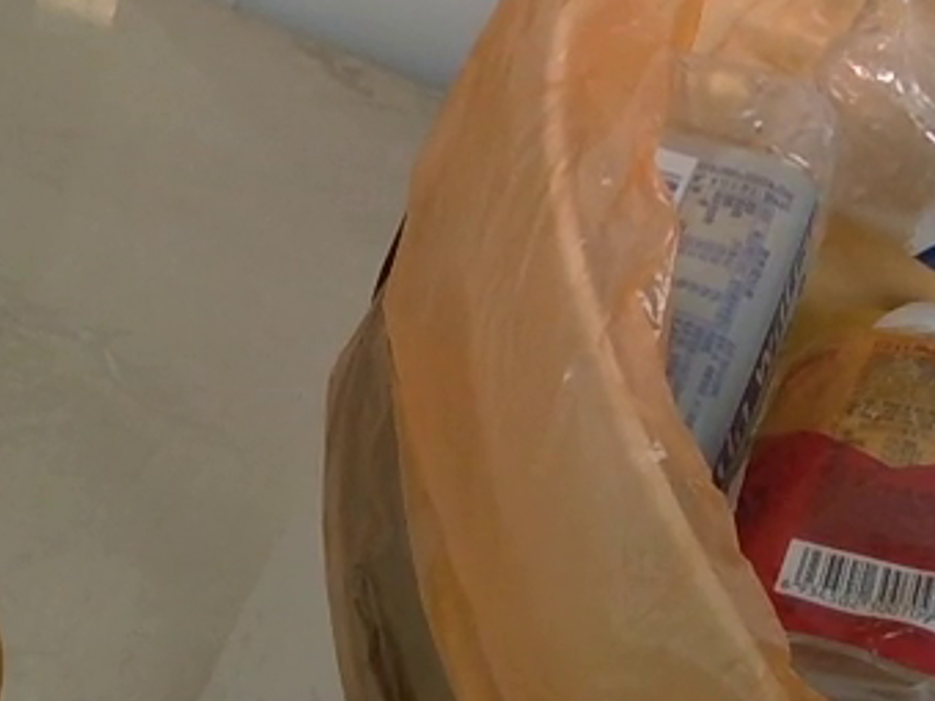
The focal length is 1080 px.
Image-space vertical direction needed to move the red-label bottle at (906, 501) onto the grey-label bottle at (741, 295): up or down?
up

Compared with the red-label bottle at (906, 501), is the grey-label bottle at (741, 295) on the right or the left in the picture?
left

